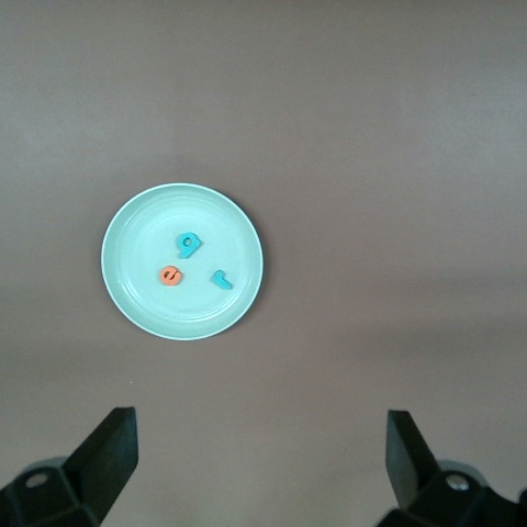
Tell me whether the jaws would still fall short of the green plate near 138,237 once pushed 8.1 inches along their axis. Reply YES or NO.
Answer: YES.
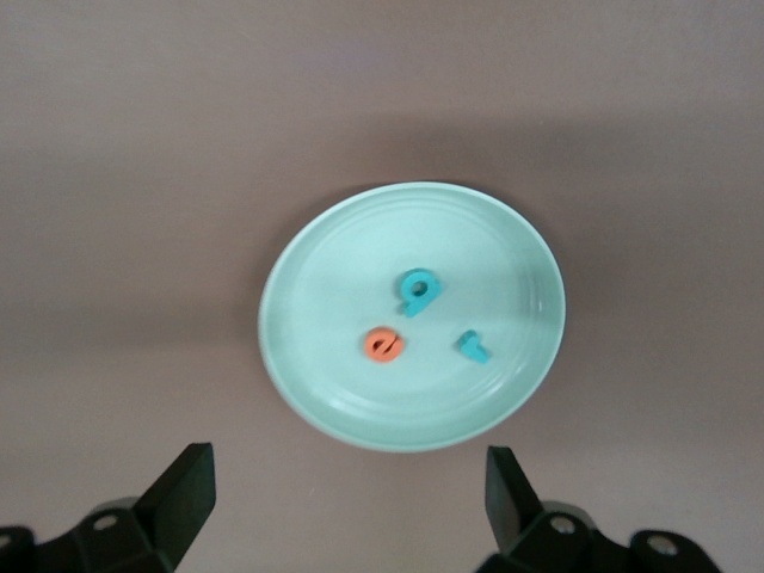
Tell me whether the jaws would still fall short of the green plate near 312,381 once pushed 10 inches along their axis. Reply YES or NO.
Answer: NO.
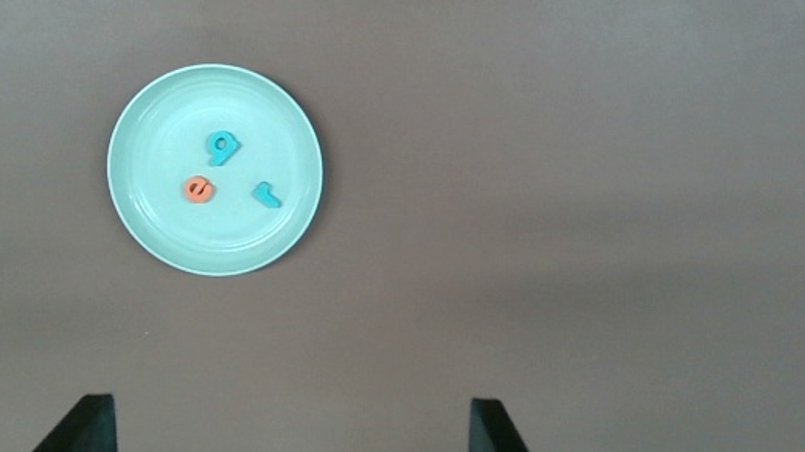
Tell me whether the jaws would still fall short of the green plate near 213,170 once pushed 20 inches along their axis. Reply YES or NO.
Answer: NO.
